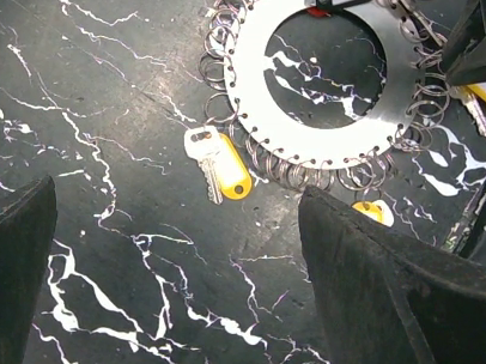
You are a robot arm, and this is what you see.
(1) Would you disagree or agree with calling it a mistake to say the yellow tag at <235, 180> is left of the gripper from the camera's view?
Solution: agree
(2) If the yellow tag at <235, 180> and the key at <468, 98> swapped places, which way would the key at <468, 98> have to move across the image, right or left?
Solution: left
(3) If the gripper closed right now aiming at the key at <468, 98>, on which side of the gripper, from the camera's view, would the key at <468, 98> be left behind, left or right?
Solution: right
